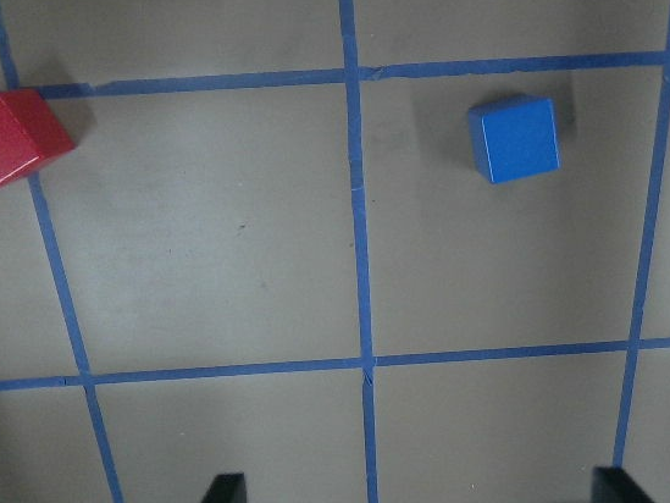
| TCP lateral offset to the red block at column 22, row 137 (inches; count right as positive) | -9.7 |
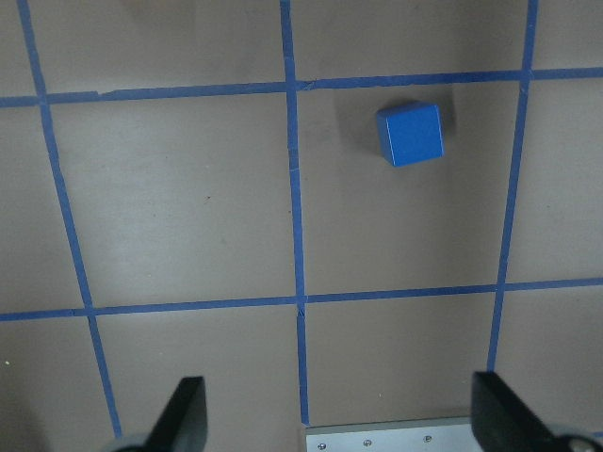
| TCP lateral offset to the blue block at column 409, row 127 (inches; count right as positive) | +3.3 |
